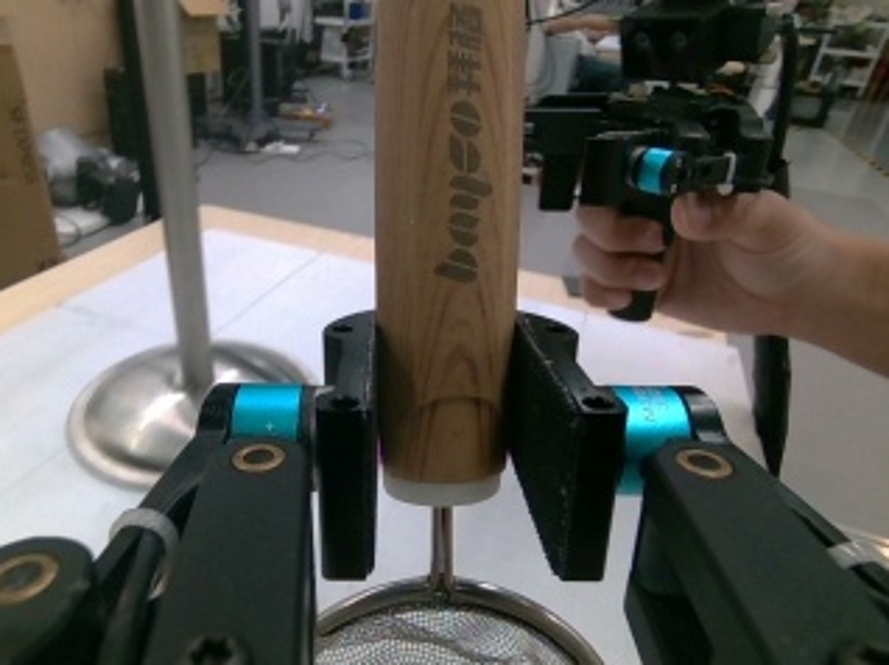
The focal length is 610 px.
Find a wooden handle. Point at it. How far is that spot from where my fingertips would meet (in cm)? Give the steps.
Where the fingertips would meet: at (440, 368), depth ~ 11.2 cm
Wooden handle: at (448, 43), depth ~ 7.8 cm
Forward = object depth - fingertip depth = 7.8 - 11.2 = -3.4 cm
Right of the fingertips ~ -0.2 cm
Down from the fingertips ~ -4.4 cm
Total distance = sqrt(forward**2 + right**2 + down**2) = sqrt((-3.4)**2 + (-0.2)**2 + (-4.4)**2) = 5.6 cm
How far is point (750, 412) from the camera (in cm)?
41.6
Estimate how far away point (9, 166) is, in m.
1.65
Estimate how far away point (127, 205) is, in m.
2.23
